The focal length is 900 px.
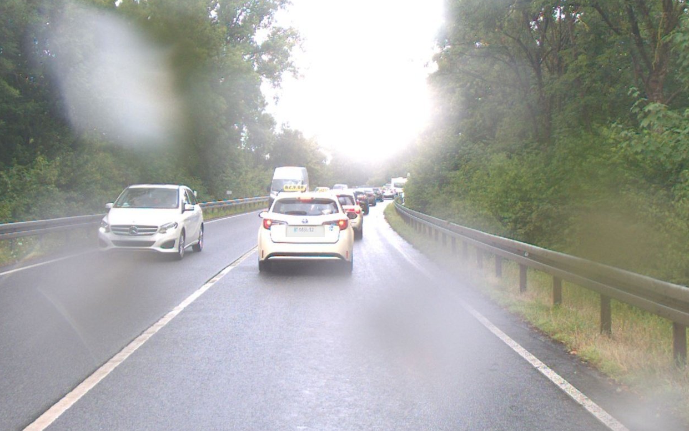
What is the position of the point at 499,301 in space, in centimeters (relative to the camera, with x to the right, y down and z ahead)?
(210, 110, 1217)

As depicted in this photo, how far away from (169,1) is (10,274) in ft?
210

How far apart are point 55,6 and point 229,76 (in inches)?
1286

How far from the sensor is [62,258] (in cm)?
1922

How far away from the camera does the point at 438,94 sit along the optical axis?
45957 mm

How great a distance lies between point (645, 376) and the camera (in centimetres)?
714

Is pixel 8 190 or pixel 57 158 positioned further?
pixel 57 158

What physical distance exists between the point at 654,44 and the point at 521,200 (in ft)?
14.7

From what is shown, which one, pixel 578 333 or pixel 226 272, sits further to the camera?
pixel 226 272

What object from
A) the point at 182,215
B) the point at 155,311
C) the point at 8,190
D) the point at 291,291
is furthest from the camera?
the point at 8,190

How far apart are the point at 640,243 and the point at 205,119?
138 feet

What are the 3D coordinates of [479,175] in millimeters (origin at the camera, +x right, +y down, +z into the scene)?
(4418, -1245, 29323)

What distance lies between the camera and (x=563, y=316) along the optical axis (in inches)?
410

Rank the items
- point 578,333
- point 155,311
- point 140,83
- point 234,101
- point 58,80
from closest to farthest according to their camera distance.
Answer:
point 578,333 → point 155,311 → point 58,80 → point 140,83 → point 234,101

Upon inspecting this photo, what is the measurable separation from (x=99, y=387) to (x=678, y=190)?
1001cm

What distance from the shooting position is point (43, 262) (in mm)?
18638

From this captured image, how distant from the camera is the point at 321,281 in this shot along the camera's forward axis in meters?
15.2

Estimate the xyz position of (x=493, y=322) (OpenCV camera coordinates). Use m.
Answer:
(1.73, 1.19, 10.44)

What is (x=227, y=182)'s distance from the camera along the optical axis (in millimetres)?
69005

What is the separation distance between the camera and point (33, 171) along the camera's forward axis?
29.2 meters

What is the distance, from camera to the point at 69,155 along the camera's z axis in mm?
32589

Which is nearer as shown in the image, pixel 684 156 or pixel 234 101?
pixel 684 156

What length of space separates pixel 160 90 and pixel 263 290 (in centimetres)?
3539
